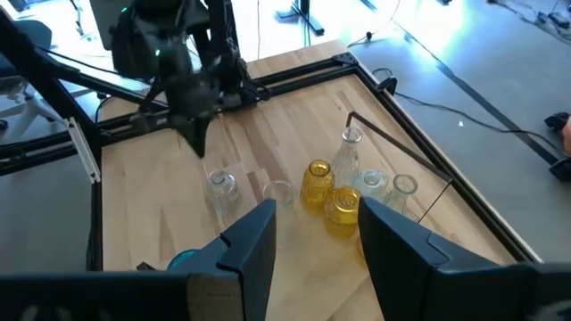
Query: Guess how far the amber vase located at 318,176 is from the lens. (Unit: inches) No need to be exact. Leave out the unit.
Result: 19
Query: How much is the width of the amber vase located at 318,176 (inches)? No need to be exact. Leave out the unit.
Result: 2
